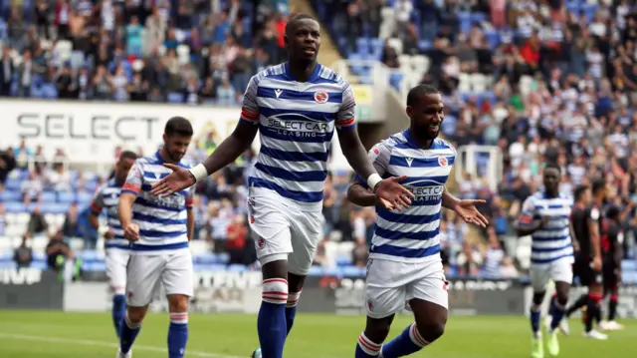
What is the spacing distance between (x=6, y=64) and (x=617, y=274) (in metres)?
14.8

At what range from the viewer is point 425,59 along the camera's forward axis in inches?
1325

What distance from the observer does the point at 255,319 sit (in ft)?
73.2

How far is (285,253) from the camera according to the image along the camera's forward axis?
30.2ft

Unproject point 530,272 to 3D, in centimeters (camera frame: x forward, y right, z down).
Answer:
(1591, 282, 124)

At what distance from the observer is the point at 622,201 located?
29109 millimetres

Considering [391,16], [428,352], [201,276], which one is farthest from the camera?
[391,16]

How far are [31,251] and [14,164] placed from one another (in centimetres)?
324

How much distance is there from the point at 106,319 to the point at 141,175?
10239mm

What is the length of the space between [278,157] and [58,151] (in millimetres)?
19021

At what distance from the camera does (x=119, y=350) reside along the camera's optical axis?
12.0 meters

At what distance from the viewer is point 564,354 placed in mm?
16094

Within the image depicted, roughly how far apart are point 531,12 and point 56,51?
15.3m

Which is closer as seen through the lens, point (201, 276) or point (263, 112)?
point (263, 112)

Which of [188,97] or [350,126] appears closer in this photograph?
[350,126]

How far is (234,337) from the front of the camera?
57.9 ft

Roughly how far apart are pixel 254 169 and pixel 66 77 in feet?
64.0

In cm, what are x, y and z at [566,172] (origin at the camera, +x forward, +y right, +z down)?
(3064, 635, -18)

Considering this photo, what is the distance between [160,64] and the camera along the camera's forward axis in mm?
29250

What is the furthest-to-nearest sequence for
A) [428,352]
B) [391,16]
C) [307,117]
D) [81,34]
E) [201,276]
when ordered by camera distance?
[391,16] > [81,34] > [201,276] > [428,352] > [307,117]

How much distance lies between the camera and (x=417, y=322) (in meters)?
9.48

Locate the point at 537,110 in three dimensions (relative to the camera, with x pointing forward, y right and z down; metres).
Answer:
(32.88, 6.02, -1.89)

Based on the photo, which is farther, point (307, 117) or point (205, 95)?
point (205, 95)
